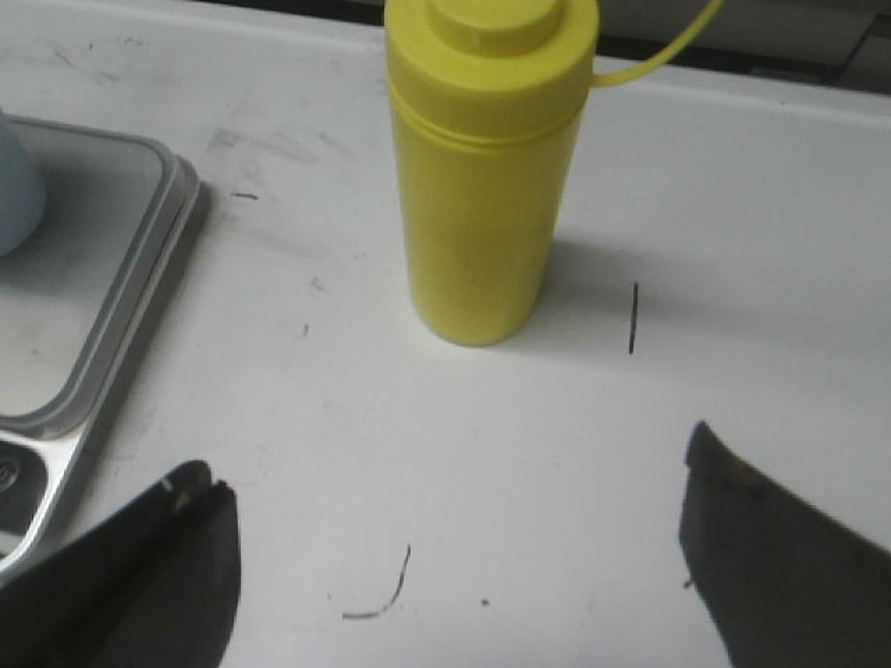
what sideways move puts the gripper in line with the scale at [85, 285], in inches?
6.2 inches left.
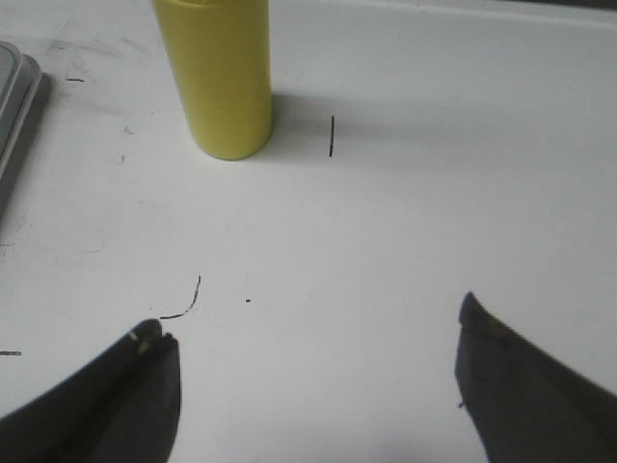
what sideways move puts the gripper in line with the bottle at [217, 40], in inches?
2.0 inches left.
